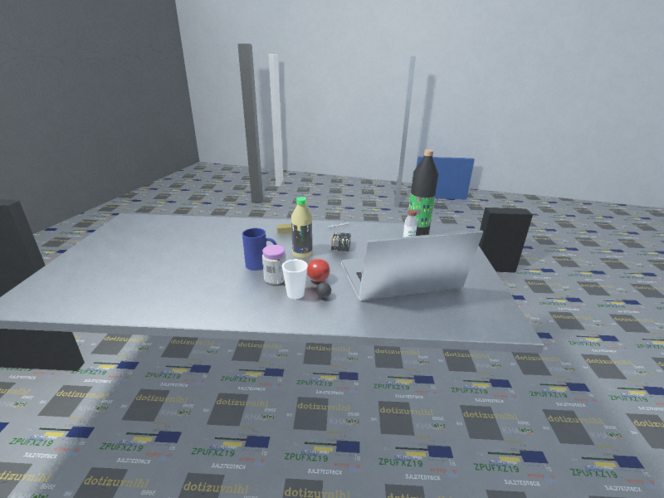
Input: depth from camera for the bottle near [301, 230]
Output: 1179 millimetres
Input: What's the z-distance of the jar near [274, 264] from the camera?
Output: 1041 millimetres
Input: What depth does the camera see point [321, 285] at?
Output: 1008 millimetres
